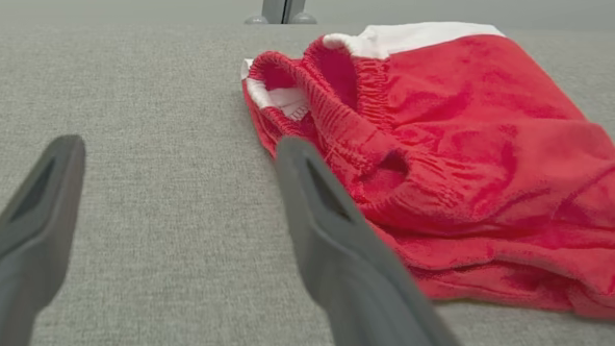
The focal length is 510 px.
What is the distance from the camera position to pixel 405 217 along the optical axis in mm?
203

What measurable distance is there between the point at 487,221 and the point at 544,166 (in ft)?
0.108

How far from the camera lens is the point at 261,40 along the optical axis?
14.81 inches

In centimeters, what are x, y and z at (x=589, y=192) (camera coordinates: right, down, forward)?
(10.5, 0.6, 21.9)

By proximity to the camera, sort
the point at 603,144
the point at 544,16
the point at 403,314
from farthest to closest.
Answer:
the point at 544,16 > the point at 603,144 > the point at 403,314

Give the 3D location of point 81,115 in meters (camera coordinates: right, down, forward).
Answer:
(-0.125, -0.031, 0.266)

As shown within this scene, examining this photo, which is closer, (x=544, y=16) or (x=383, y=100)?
(x=383, y=100)

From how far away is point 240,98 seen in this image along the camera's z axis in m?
0.300

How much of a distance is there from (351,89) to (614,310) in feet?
0.434

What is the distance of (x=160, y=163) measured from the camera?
0.807ft

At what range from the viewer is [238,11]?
69.1 cm

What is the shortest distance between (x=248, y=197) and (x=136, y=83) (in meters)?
0.119

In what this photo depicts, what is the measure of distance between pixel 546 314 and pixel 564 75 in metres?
0.217

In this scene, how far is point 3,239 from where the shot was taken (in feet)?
0.232

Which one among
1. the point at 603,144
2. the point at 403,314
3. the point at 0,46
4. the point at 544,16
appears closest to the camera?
the point at 403,314

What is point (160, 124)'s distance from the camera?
26.9cm

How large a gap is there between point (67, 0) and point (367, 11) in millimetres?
428

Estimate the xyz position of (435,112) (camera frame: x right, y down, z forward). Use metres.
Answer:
(0.061, -0.030, 0.265)

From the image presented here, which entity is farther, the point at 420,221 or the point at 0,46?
the point at 0,46

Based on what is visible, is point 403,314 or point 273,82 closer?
point 403,314

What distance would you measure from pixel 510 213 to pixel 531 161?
0.023 metres

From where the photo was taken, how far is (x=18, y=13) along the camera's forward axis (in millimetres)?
612

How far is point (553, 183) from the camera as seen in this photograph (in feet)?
0.691
